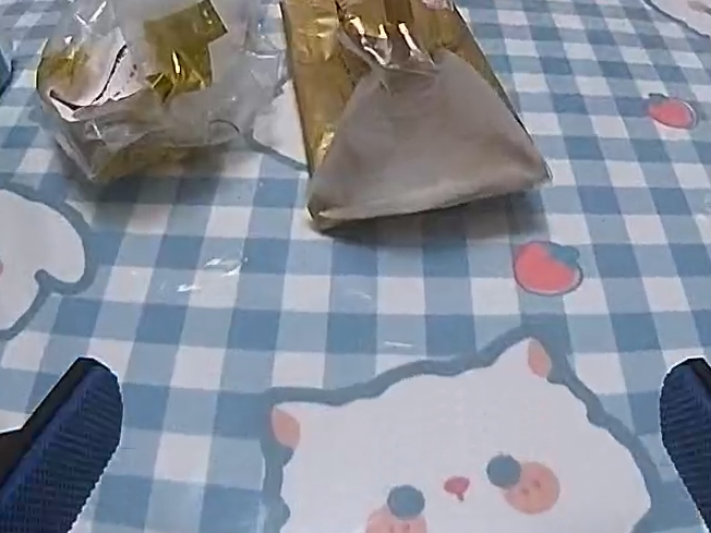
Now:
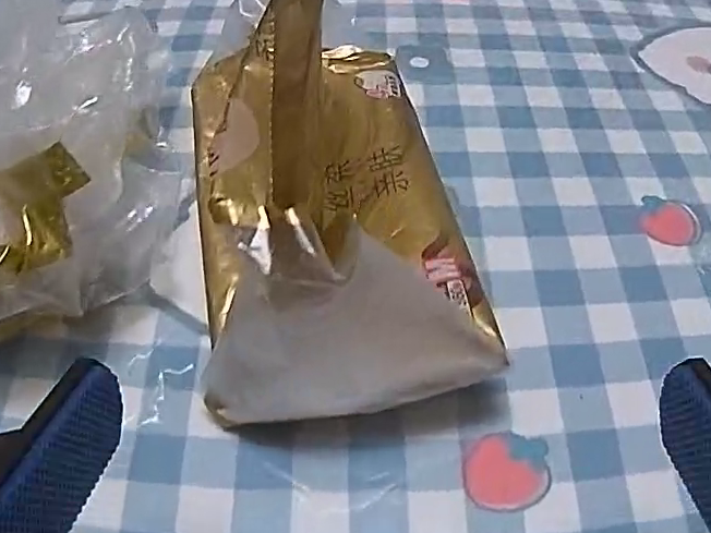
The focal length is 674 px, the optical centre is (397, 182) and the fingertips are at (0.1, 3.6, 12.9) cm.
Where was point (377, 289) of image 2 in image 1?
[453, 108]
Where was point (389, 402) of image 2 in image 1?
[461, 199]
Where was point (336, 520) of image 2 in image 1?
[414, 296]
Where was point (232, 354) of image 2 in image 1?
[346, 151]
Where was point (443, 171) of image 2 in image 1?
[488, 67]
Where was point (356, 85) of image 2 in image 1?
[418, 0]
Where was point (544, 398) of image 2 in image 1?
[574, 220]
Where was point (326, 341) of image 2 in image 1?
[416, 147]
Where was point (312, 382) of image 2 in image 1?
[403, 180]
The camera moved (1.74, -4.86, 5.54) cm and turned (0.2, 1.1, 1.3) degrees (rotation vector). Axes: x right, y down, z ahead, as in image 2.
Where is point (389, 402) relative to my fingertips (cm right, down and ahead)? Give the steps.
Same point in image 1: (461, 199)
Lens distortion: small
Without the rotation = (461, 199) rotated by (-0.2, -1.1, -1.3) degrees = (448, 200)
Parallax in y = 200 - 402 = -202 px
Pixels from centre = 200 - 182 = 18 px
Depth = (focal length × move down - pixels from centre × move ahead) / parallax = (674 × (-4.86) - 18 × 5.54) / (-202) = (-3275.64 - 99.72) / (-202) = -3375.36 / (-202) = 16.7 cm
Right of the camera ≈ -0.2 cm
Down from the camera ≈ 5.7 cm
Offset = (right, down, depth) - fingertips = (-0.2, 5.7, 16.7) - (0.1, 3.6, 12.9) = (-0.3, 2.1, 3.8) cm
Would the fingertips close on that exact spot? no
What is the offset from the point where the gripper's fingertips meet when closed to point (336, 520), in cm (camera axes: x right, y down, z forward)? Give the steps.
Same point in image 1: (414, 296)
Lens distortion: too large to triangulate
Estimated depth ≈ 15.4 cm
Right of the camera ≈ -1.5 cm
Down from the camera ≈ 8.5 cm
Offset = (right, down, depth) - fingertips = (-1.5, 8.5, 15.4) - (0.1, 3.6, 12.9) = (-1.6, 4.9, 2.5) cm
Would the fingertips close on that exact spot? no
